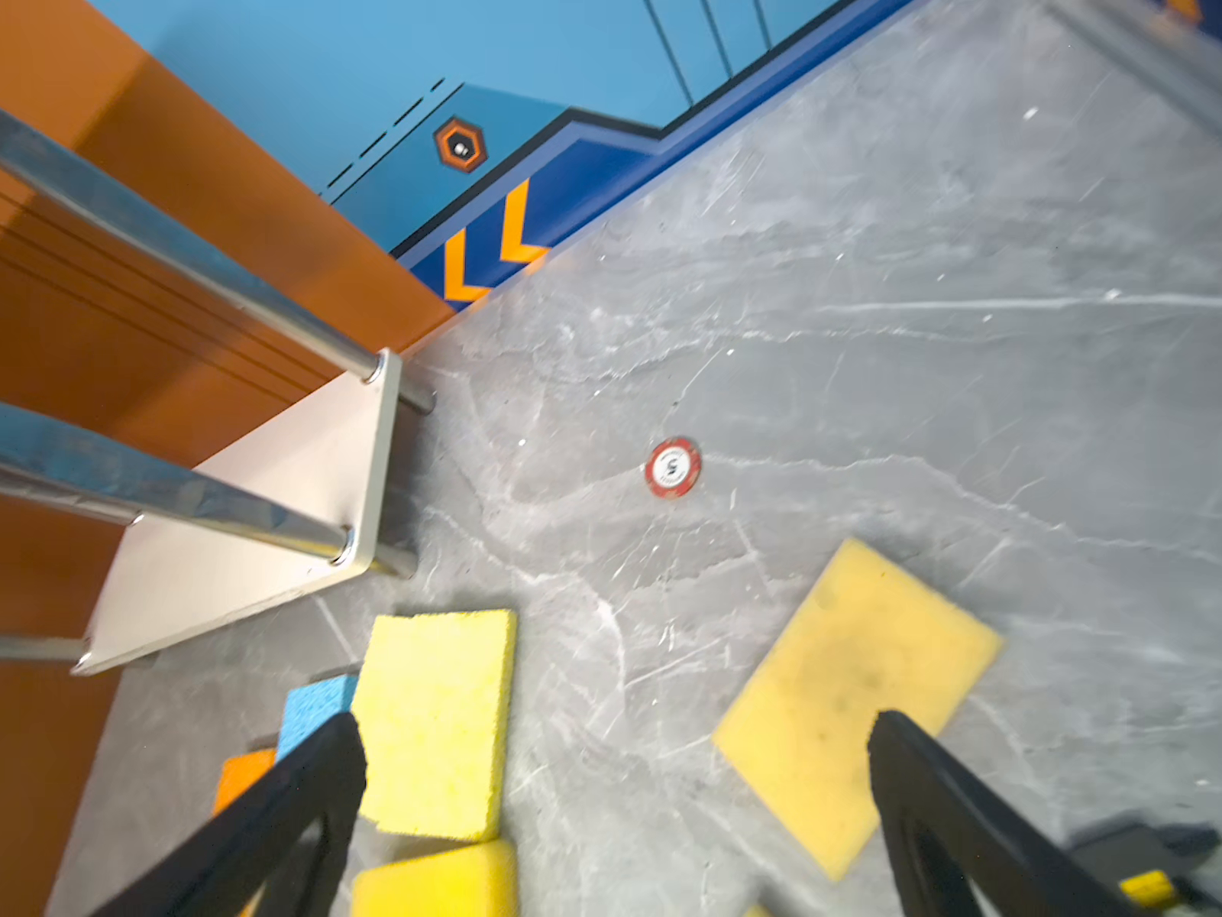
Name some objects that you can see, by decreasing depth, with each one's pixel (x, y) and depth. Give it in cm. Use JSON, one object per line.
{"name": "yellow block", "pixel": [239, 772], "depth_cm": 42.7}
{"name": "blue block", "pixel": [307, 708], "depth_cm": 41.9}
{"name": "yellow sponge", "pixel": [430, 703], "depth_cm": 34.4}
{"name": "red poker chip", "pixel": [674, 467], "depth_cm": 34.1}
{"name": "yellow block", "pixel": [869, 638], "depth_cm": 22.9}

